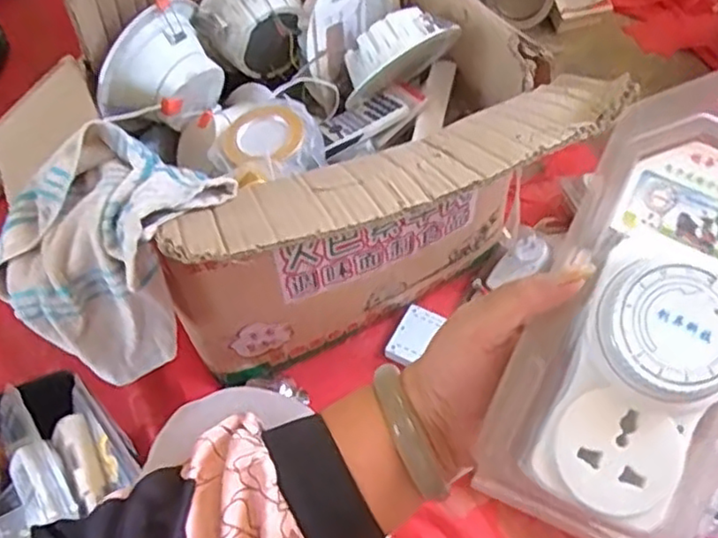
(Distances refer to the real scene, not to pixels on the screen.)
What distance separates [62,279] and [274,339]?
284 mm

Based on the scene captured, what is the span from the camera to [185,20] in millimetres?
849

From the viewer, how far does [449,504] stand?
83.3 centimetres

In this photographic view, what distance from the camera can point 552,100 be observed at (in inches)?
26.54

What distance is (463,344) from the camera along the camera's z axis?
307 mm

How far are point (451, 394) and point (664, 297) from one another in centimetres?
10.4

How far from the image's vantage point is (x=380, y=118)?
84.4 centimetres

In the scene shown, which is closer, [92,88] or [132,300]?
[132,300]

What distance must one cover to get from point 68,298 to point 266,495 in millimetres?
437

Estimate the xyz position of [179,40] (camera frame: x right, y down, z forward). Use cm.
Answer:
(-21.7, -27.6, 82.7)

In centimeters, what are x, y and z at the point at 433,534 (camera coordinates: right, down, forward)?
(9.1, 32.5, 81.0)

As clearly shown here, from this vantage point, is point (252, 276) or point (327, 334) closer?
point (252, 276)

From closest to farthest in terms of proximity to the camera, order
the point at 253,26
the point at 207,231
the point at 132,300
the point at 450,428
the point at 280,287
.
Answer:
1. the point at 450,428
2. the point at 207,231
3. the point at 132,300
4. the point at 280,287
5. the point at 253,26

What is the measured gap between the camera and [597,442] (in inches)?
11.08

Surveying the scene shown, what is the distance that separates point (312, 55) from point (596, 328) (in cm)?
65.3

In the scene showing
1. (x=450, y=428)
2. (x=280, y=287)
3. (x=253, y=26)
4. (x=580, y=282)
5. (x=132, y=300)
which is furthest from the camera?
(x=253, y=26)

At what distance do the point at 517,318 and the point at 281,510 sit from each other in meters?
0.140

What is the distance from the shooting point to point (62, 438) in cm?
69.9

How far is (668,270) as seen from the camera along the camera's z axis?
11.19 inches

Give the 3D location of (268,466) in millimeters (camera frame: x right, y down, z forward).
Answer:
(-43, 95, 318)

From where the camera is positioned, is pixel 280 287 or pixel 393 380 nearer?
pixel 393 380

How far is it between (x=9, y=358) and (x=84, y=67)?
46.4 centimetres

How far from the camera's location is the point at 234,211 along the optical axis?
62.2 centimetres
